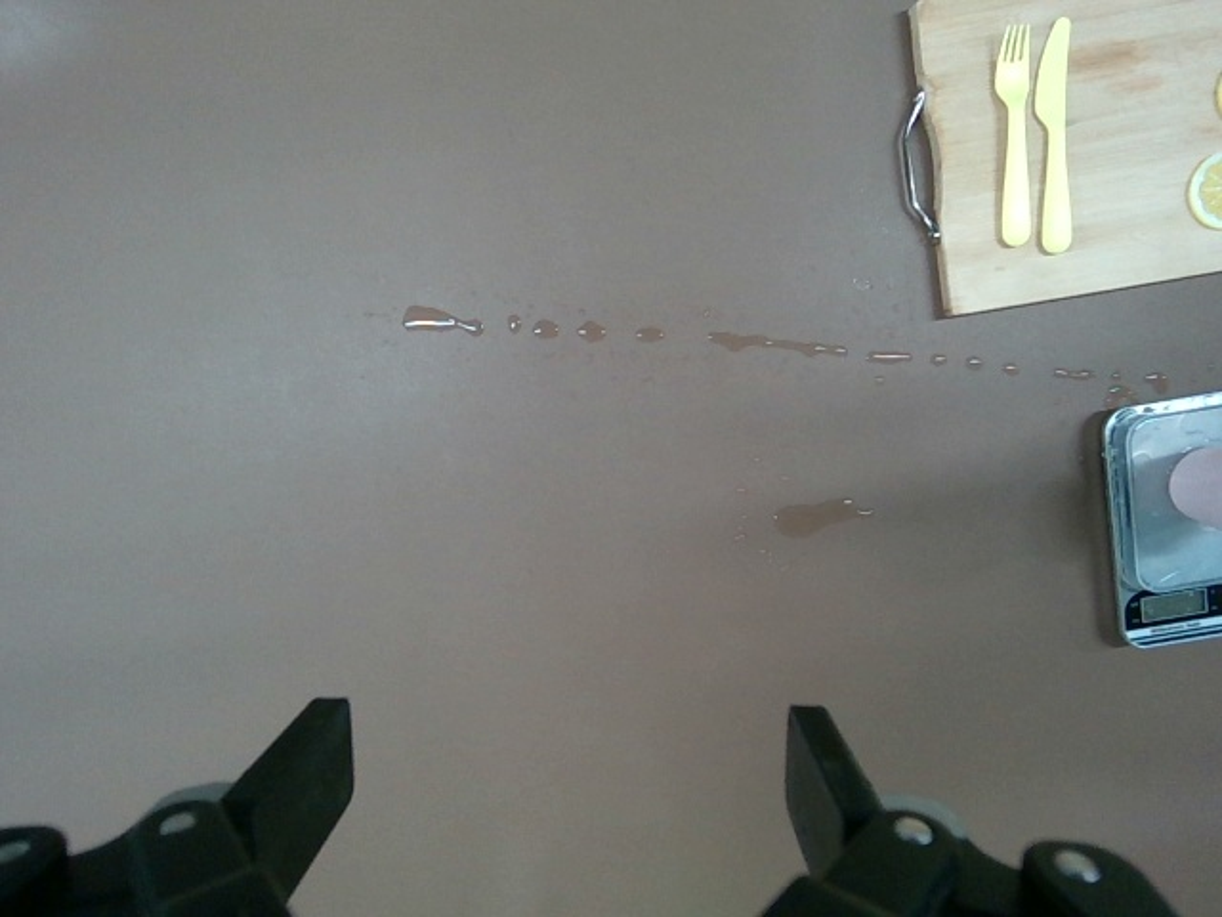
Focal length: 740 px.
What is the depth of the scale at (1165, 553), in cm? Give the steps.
True size ~ 20.3 cm
Edges: (1161, 402), (1161, 644)
Size in the image = 644 - 402 = 242 px
Distance from the camera = focal length * true size / size in the image = 740 * 20.3 / 242 = 62.1 cm
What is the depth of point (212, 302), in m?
0.585
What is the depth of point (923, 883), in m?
0.095
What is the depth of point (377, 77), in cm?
56.6
